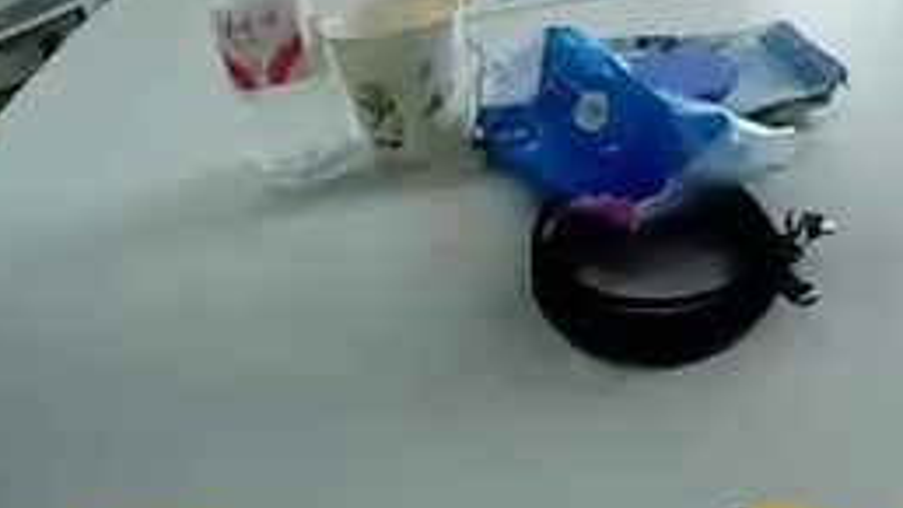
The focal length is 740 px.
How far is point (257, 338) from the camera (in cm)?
30.6
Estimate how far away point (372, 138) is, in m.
0.397
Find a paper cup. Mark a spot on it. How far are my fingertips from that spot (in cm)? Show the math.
Where the fingertips would meet: at (466, 483), depth ~ 12.4 cm
Paper cup: at (400, 47), depth ~ 36.0 cm
Ahead = object depth - fingertip depth = 36.0 - 12.4 = 23.6 cm
Right of the fingertips ~ -3.7 cm
Down from the fingertips ~ -12.5 cm
Distance = sqrt(ahead**2 + right**2 + down**2) = sqrt(23.6**2 + (-3.7)**2 + (-12.5)**2) = 27.0 cm
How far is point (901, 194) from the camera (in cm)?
31.6
